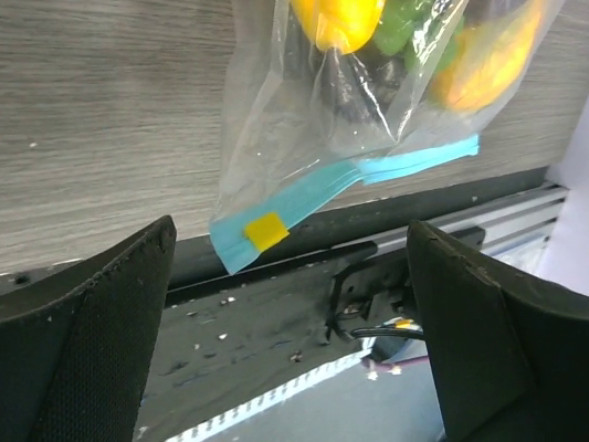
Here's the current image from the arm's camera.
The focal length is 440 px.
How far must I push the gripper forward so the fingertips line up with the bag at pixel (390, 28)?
about 0.073 m
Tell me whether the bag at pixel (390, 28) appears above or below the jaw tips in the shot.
above
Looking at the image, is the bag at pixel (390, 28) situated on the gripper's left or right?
right
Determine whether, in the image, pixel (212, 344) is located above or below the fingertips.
below
